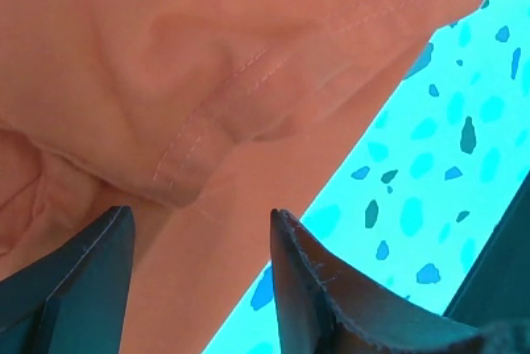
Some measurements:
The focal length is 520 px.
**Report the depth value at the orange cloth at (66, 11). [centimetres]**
13.9

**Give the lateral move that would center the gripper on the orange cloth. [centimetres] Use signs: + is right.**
-3.6

